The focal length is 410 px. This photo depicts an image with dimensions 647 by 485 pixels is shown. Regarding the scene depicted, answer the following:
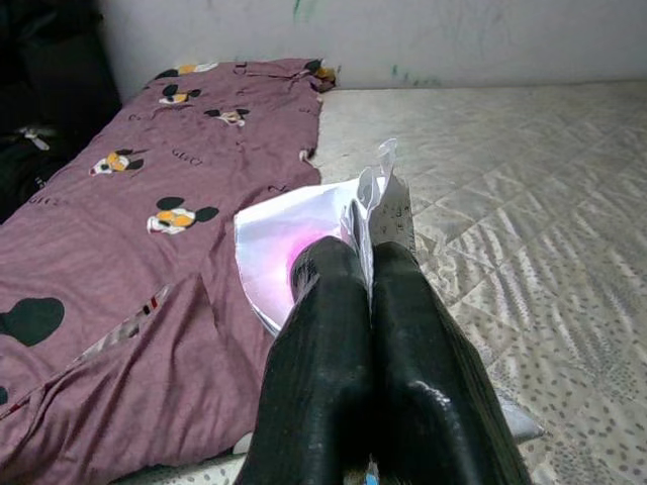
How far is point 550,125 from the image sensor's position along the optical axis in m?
1.075

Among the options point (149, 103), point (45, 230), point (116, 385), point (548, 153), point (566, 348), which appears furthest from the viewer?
point (149, 103)

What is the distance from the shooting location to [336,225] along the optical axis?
0.119 m

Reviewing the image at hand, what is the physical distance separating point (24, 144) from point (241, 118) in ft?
2.032

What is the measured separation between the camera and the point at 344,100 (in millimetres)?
1290

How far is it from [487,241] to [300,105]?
724 millimetres

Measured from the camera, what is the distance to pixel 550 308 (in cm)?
58.4

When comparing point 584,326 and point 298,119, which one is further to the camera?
point 298,119

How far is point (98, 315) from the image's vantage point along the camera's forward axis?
58.9 centimetres

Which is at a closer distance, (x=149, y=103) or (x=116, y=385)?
(x=116, y=385)

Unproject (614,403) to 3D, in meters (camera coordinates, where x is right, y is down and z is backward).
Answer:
(0.333, 0.186, -0.469)

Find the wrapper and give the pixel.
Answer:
[302,243]

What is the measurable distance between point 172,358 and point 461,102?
1.121m

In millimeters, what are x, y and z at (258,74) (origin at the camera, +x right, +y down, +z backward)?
(-204, -532, -1307)

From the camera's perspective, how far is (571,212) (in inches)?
30.27

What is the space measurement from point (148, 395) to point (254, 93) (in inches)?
40.16

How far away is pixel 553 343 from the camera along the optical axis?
538 millimetres

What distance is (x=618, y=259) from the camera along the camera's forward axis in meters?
0.663
